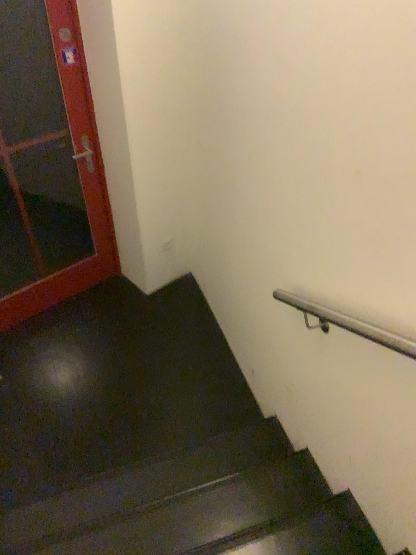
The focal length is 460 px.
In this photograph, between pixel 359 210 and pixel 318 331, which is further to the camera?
pixel 318 331

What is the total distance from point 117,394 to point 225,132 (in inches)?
59.6

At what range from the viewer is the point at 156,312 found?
3.04m

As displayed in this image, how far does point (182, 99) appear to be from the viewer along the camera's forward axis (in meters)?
2.55

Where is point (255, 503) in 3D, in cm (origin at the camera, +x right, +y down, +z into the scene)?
(18, 88, 176)

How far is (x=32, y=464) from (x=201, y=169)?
68.4 inches

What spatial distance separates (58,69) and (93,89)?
24cm

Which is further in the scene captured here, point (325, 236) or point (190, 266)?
point (190, 266)

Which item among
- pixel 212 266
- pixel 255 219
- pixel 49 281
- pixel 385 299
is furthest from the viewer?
pixel 49 281

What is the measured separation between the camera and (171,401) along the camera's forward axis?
2529 millimetres

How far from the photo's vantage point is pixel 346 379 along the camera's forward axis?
153cm

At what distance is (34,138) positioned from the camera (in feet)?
8.48

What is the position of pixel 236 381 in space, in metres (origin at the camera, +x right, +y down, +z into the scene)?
(0.17, 0.62, 2.63)

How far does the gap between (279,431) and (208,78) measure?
1697 millimetres

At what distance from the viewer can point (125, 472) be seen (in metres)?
2.09

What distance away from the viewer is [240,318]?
2.49 m

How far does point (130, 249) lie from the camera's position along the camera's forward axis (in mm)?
3062

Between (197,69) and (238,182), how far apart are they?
67 centimetres

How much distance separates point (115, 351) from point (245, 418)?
2.98 ft

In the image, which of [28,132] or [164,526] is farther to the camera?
[28,132]

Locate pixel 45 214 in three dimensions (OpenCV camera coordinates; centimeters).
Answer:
(-133, -47, 379)

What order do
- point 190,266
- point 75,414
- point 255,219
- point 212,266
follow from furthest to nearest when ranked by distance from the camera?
point 190,266, point 212,266, point 75,414, point 255,219

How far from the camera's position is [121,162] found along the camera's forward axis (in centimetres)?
262
